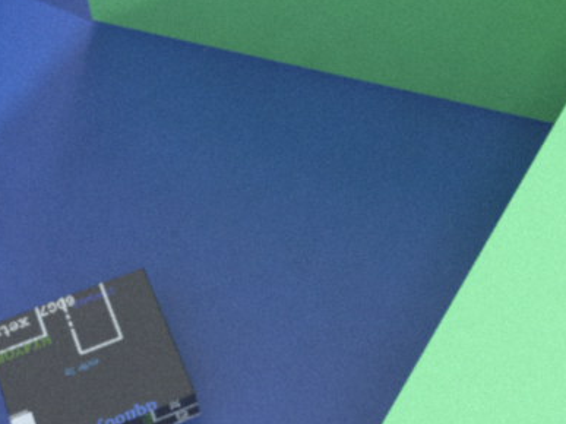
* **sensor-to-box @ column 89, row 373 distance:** 53.2 cm.
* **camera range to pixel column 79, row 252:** 60.3 cm.
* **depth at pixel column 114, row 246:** 60.5 cm.
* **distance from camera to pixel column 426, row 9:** 59.4 cm.
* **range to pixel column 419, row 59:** 63.0 cm.
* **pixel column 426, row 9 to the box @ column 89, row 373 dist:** 26.6 cm.
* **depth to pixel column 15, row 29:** 69.2 cm.
